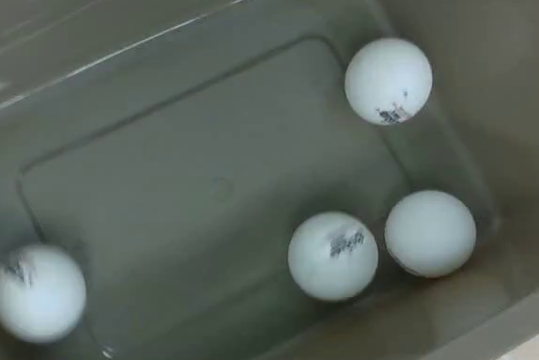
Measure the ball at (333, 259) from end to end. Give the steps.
Real span ≈ 4.0 cm
Endpoints: (333, 211), (333, 301)
Span in the image = 301 - 211 = 90 px
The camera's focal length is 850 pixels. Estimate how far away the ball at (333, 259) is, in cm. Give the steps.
Distance = focal length · real span / span in the image = 850 · 4.0 / 90 = 37.8 cm
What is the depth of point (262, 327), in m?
0.392
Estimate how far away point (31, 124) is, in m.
0.393
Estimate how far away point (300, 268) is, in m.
0.379
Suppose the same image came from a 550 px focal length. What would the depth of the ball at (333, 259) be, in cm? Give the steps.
Distance = focal length · real span / span in the image = 550 · 4.0 / 90 = 24.4 cm
